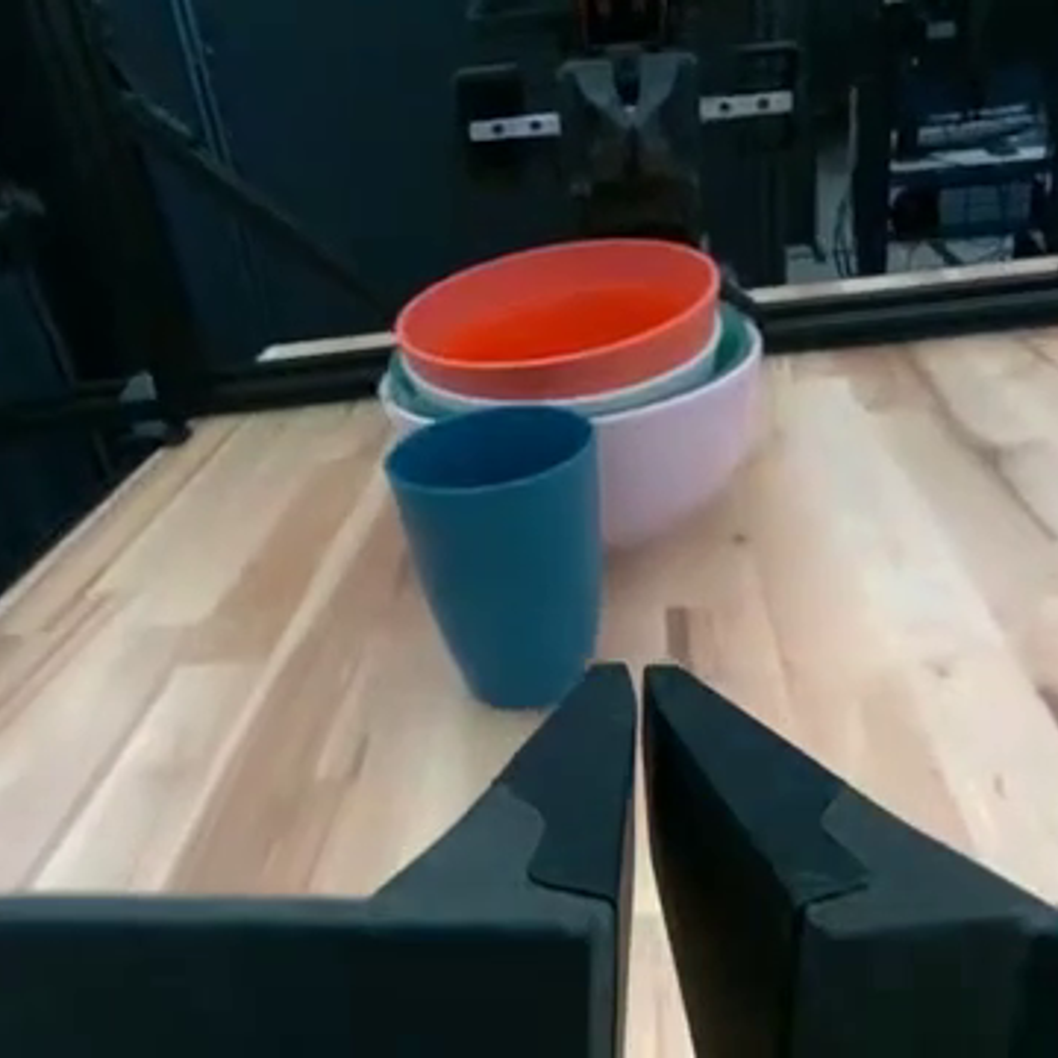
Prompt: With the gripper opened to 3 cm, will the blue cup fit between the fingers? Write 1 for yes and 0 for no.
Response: 0

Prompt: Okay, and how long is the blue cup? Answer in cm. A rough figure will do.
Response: 12 cm

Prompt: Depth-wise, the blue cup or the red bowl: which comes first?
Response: the blue cup

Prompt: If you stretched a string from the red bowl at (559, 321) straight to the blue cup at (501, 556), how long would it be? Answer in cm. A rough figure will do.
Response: 21 cm

